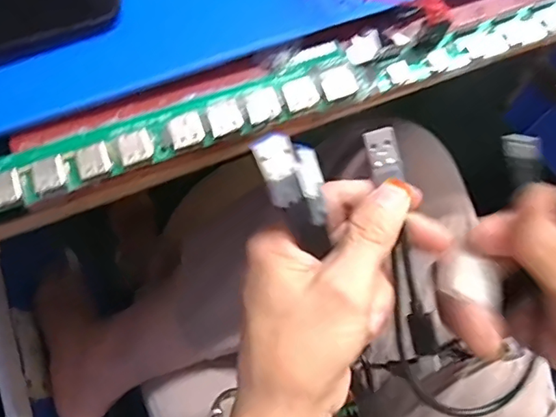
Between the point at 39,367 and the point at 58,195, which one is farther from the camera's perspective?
the point at 39,367

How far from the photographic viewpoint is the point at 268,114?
0.23 m

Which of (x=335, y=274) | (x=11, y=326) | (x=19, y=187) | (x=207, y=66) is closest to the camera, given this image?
(x=335, y=274)

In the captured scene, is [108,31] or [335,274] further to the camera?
[108,31]

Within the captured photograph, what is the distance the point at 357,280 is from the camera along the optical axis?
200 mm

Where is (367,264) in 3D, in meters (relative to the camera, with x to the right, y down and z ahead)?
(0.035, 0.022, 0.203)

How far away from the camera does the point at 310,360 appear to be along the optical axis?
193 mm

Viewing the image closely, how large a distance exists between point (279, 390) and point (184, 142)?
111mm

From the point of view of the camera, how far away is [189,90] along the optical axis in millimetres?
242

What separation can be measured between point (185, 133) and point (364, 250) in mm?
93

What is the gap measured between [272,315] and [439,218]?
220mm

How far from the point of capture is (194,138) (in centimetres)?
22.7

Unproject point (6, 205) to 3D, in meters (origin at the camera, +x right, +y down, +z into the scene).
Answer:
(-0.118, -0.001, 0.218)

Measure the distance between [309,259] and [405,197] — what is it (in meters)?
0.05

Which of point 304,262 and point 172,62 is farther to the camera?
point 172,62

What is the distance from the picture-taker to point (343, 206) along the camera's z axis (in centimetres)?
22.7

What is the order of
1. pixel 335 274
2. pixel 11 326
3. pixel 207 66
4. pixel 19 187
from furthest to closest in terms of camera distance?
pixel 11 326
pixel 207 66
pixel 19 187
pixel 335 274

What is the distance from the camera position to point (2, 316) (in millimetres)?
467

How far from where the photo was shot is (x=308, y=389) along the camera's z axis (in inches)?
7.62

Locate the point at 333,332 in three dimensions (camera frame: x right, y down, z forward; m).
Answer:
(0.021, 0.047, 0.194)

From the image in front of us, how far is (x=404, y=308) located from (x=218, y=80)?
135 millimetres

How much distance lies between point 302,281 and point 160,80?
117mm

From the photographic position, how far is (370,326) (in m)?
0.21
